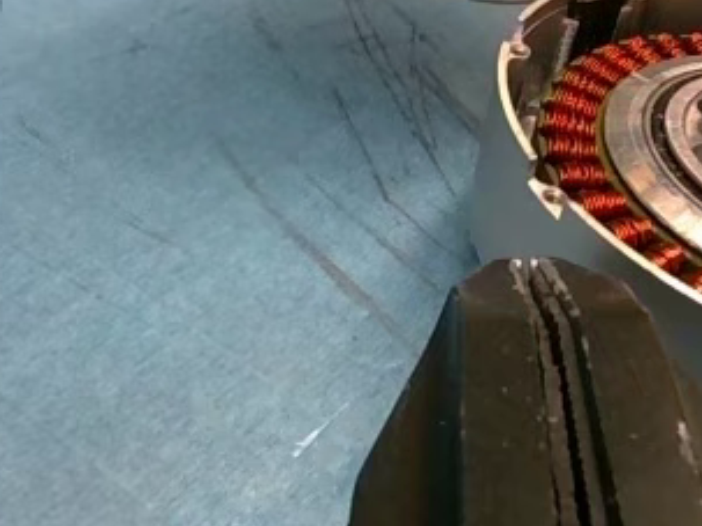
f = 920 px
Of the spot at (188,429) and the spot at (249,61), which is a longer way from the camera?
The spot at (249,61)
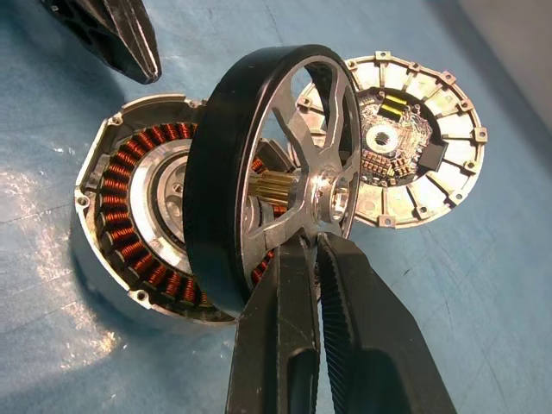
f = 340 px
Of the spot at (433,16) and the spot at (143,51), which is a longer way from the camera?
The spot at (433,16)
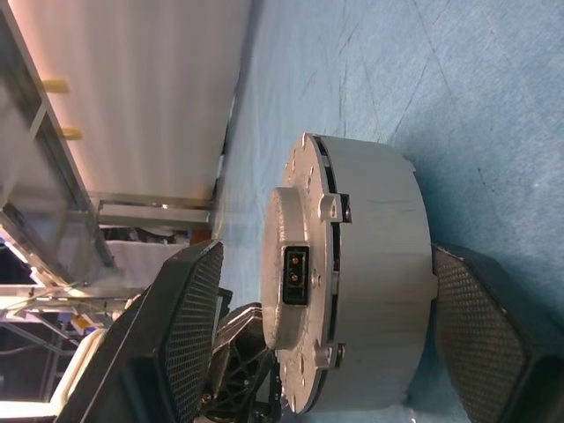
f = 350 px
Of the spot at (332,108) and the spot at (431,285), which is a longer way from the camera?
The spot at (332,108)
